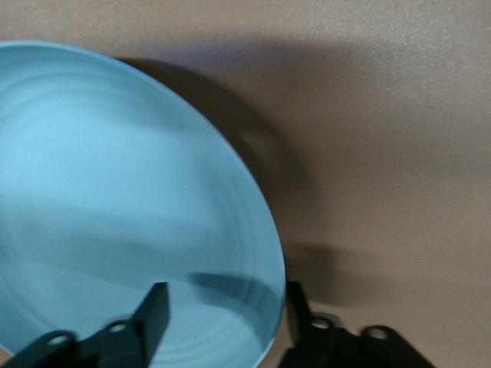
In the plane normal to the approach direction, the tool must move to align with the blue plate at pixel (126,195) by 0.05 m to the left and 0.06 m up.
